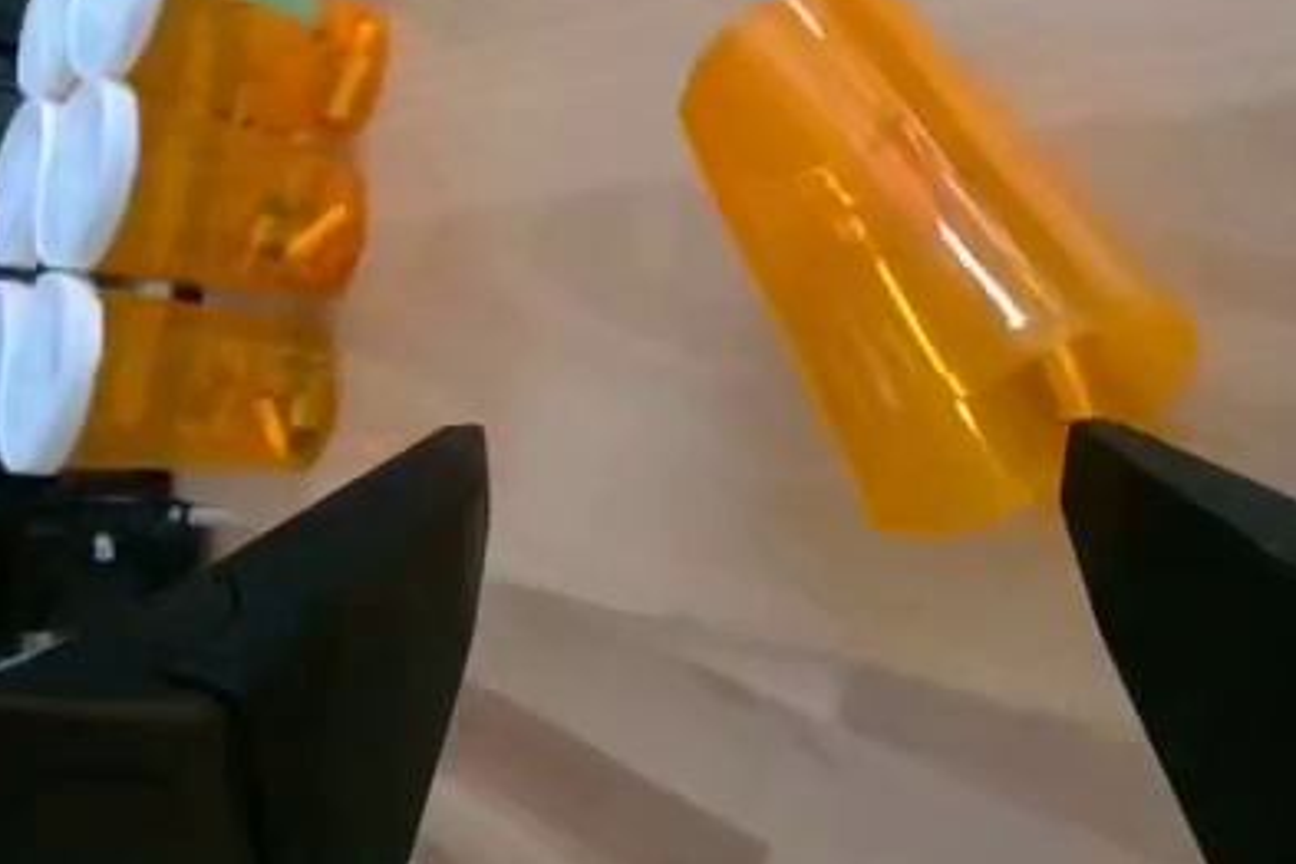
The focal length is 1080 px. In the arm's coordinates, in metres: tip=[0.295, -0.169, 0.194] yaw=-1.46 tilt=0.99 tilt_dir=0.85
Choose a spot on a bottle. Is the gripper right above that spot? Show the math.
Bottle: pixel (934, 344)
Where the gripper would land: (934, 484)
Error right in the image ≈ 0.005 m
Error up in the image ≈ 0.015 m
Image right, in the arm's axes = (cos(yaw), sin(yaw)) = (cos(-1.46), sin(-1.46)) = (0.111, -0.994)
Image up, in the arm's axes = (-sin(yaw), cos(yaw)) = (0.994, 0.111)
Move = error right × image right + error up × image up = 0.005 × (0.111, -0.994) + 0.015 × (0.994, 0.111) = (0.015, -0.003) m
Goal = tip + move = (0.295, -0.169) + (0.015, -0.003) = (0.310, -0.172) m
Distance to move = √(0.015² + (-0.003)²) = 0.015 m
Lined up (within 0.02 m)? 0.015 < 0.02, so yes
